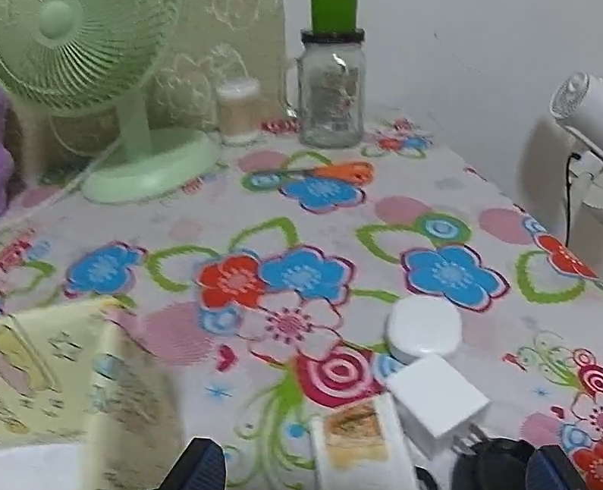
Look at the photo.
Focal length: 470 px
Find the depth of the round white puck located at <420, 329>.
27.2 centimetres.
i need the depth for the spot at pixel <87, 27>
34.1 centimetres.
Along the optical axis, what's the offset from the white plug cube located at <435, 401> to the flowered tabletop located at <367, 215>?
19.9 centimetres.
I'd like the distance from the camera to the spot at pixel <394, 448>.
19.2 centimetres.
